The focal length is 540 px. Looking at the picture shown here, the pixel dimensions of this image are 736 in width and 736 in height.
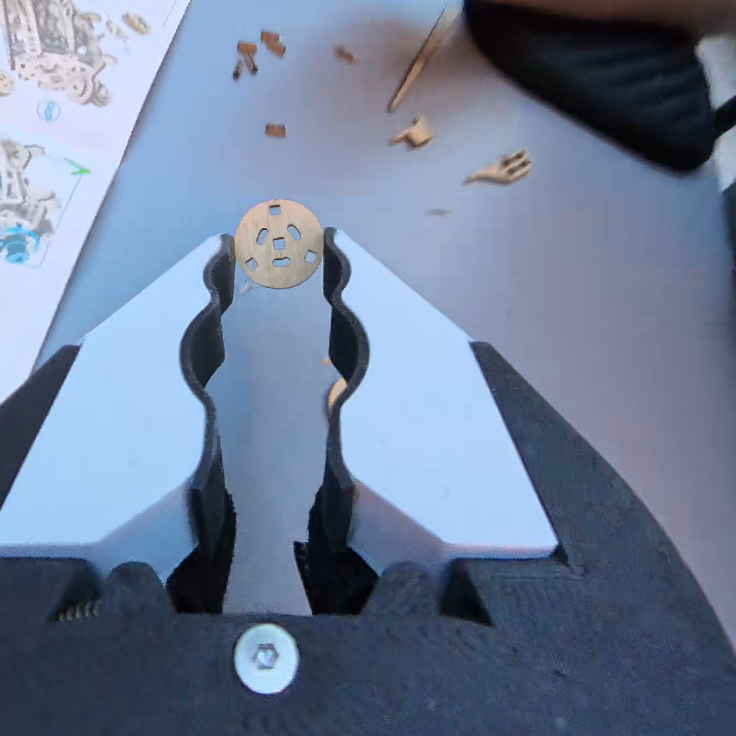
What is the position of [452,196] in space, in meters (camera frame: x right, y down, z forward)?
(0.037, -0.084, 0.256)

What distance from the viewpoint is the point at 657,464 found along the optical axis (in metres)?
0.269

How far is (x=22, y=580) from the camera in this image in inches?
2.33

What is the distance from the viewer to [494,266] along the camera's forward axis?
255mm

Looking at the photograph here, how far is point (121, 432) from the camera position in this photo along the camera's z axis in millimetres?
75

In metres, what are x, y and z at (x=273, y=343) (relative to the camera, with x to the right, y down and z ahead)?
(-0.036, -0.011, 0.192)

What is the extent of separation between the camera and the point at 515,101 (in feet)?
0.978

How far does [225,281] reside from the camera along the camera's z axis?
0.398 feet

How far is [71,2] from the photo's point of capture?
178 millimetres

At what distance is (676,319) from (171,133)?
268 mm

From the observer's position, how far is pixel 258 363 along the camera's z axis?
0.187m

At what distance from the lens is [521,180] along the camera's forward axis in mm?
282

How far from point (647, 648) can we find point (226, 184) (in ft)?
0.613

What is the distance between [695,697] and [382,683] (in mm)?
30

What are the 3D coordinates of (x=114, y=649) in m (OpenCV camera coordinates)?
(-0.025, 0.026, 0.052)
